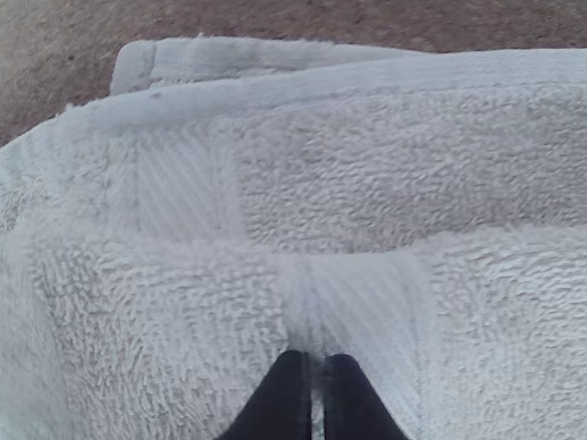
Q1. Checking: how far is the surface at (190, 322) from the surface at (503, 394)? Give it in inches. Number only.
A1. 2.9

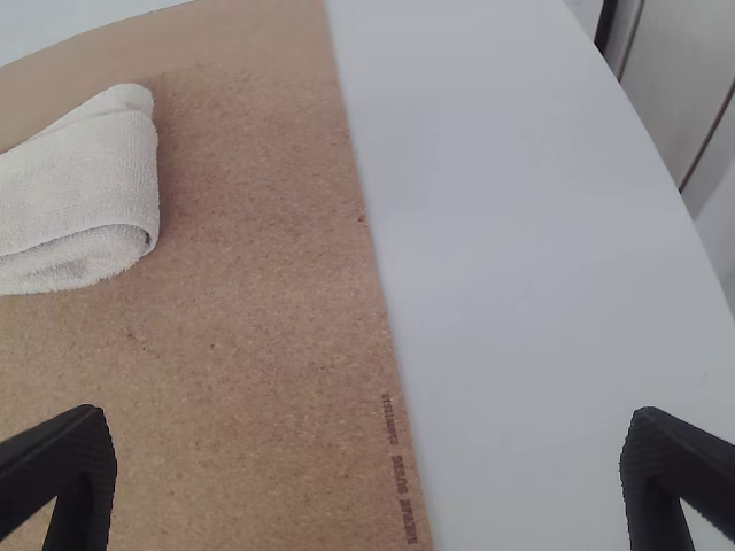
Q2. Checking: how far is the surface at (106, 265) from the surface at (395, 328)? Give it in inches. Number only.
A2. 6.2

